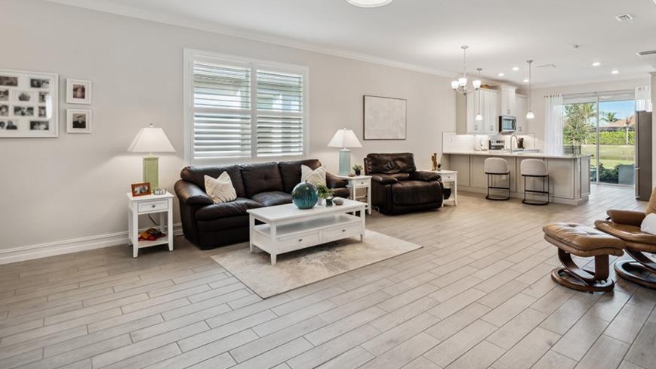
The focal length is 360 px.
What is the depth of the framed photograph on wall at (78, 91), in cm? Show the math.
Edges: (65, 91), (91, 91)
True size ≈ 28.4 cm
Apparent size = 91 − 65 = 26 px
Distance from the camera = focal length × true size / apparent size = 360 × 28.4 / 26 = 393.2 cm
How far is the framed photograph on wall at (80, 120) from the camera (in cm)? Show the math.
Edges: (65, 120), (91, 120)
True size ≈ 28.3 cm
Apparent size = 91 − 65 = 26 px
Distance from the camera = focal length × true size / apparent size = 360 × 28.3 / 26 = 391.8 cm
